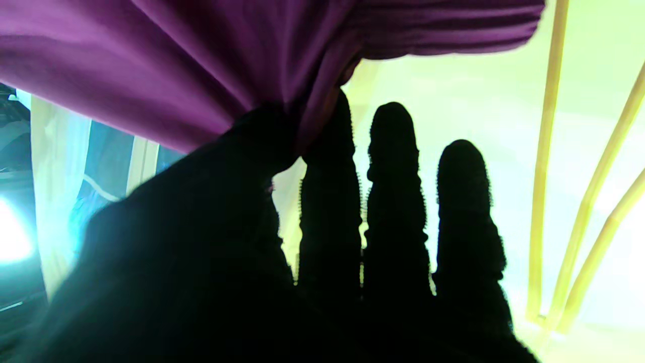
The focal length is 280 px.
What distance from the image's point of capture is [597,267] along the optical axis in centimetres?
30.4

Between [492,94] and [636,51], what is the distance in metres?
0.131

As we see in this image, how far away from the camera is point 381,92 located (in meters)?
0.403

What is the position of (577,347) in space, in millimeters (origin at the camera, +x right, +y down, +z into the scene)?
(285, 193, 306)

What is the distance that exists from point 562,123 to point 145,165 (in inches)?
27.25

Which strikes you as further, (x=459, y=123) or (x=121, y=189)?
(x=121, y=189)

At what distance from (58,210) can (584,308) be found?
43.36 inches

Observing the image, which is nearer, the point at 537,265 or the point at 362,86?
the point at 537,265

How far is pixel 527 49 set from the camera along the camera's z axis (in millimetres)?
318

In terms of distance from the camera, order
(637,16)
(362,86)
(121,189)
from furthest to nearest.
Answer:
(121,189)
(362,86)
(637,16)

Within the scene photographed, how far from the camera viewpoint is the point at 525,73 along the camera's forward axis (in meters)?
0.324

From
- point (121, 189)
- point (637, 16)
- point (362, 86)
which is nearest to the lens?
point (637, 16)

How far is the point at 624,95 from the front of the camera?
28.2 centimetres

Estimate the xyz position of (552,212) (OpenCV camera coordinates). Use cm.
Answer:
(27.0, 4.2, 32.4)

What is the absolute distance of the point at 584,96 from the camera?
30.1 centimetres

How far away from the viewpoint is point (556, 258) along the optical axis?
1.046 ft

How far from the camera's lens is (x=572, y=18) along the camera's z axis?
0.291 meters

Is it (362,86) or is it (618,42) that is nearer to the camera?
(618,42)

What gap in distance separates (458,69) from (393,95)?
0.087 meters

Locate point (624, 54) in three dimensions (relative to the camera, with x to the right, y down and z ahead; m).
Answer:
(0.308, -0.126, 0.275)

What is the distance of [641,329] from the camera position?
288mm

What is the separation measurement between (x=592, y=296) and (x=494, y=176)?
166mm

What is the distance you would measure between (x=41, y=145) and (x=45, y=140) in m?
0.027
